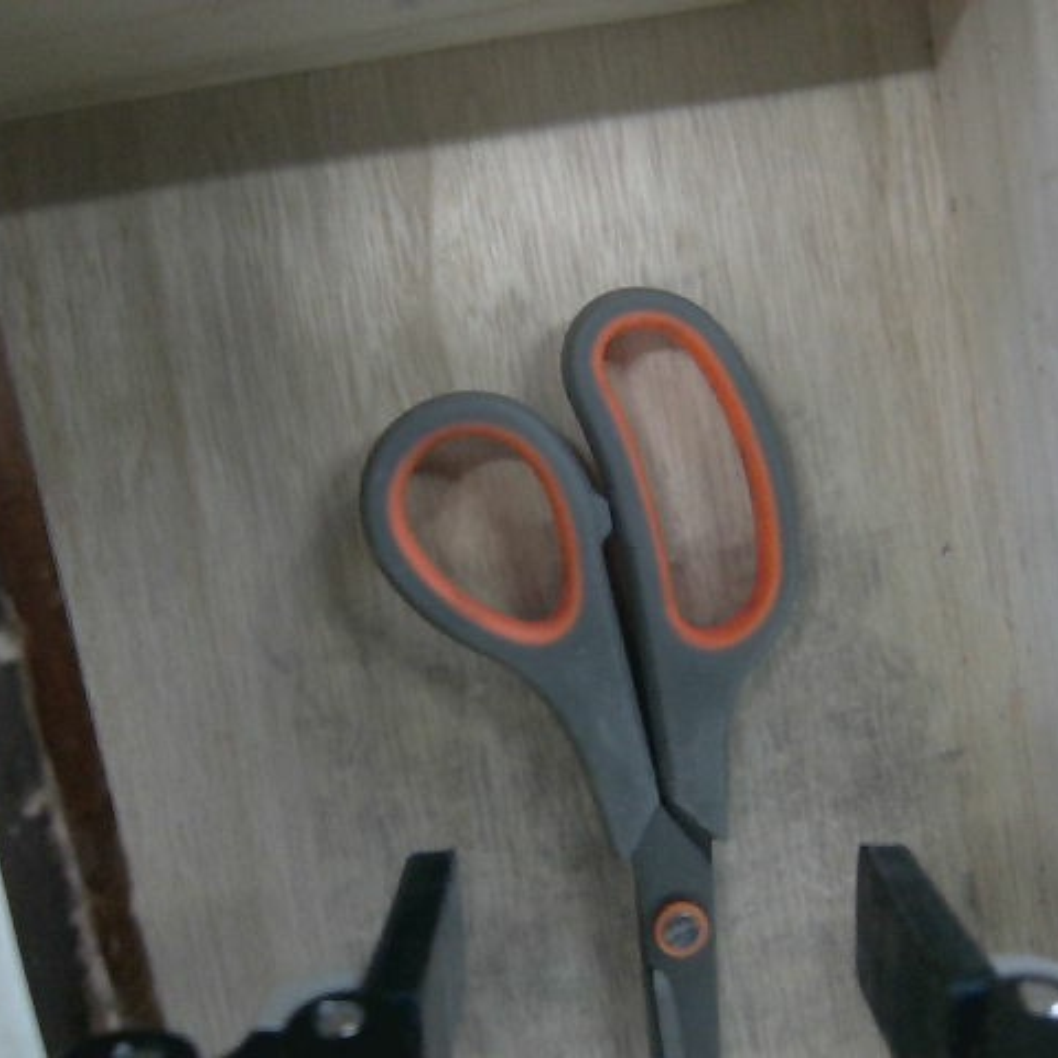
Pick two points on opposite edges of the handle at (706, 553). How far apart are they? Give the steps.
Physical span: about 3.4 cm
Edges: (620, 574), (791, 533)
Apparent span = sqrt((791 - 620)^2 + (574 - 533)^2) = 176 px
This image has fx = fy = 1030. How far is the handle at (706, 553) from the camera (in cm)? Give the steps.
Depth = focal length * physical span / apparent span = 1030 * 3.4 / 176 = 19.9 cm
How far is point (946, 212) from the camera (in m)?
0.199
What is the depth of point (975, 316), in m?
0.197
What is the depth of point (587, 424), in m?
0.192
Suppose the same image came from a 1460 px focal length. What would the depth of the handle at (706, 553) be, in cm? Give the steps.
Depth = focal length * physical span / apparent span = 1460 * 3.4 / 176 = 28.2 cm
